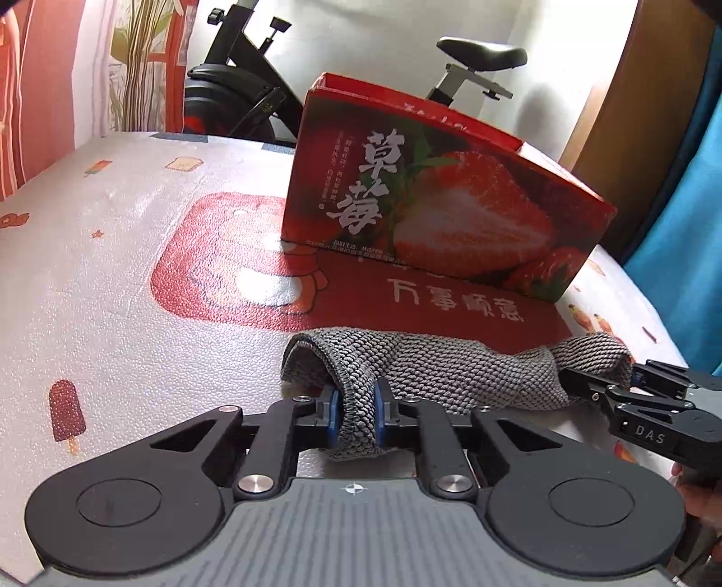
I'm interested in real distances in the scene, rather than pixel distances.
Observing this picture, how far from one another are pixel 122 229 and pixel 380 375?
0.24m

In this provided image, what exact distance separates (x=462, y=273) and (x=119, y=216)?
1.063 feet

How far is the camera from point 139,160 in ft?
1.09

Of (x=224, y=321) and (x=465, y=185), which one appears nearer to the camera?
(x=224, y=321)

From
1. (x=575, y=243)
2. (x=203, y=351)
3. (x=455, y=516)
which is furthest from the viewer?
(x=575, y=243)

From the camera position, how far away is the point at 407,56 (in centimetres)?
90.7

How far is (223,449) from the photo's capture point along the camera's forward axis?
0.244 ft

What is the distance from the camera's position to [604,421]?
0.22m

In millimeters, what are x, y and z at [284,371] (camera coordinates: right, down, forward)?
(-38, 36, 176)

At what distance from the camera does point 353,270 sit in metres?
0.28

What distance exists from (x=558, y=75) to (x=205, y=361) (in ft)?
3.24

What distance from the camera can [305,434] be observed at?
9.4 cm

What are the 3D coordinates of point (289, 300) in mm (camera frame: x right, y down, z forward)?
(-46, -3, 229)

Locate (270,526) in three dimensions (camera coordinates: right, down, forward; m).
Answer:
(-0.015, 0.038, 0.048)

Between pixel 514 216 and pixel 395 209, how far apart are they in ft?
0.35

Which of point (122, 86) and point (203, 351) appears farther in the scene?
point (122, 86)

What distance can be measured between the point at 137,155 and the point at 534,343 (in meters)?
0.51

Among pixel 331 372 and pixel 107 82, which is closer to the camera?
pixel 331 372

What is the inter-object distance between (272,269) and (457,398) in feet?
0.53

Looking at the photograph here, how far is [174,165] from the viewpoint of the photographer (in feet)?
1.11

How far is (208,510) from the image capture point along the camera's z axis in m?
0.05

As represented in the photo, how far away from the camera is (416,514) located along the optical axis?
5.1cm

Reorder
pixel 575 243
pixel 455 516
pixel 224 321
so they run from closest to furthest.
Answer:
pixel 455 516, pixel 224 321, pixel 575 243
